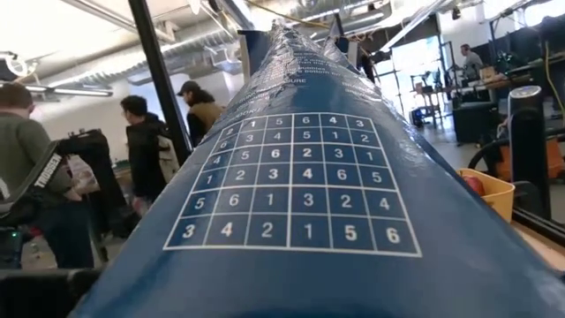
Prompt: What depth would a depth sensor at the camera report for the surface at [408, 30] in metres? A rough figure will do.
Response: 5.2

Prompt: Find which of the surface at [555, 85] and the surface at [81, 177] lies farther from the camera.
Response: surface at [555, 85]

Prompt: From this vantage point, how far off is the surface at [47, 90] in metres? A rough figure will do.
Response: 4.3

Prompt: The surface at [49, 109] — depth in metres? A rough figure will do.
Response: 4.3

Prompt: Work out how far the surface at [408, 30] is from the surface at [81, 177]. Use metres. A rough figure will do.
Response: 5.5

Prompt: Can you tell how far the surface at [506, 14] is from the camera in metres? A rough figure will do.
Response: 4.3

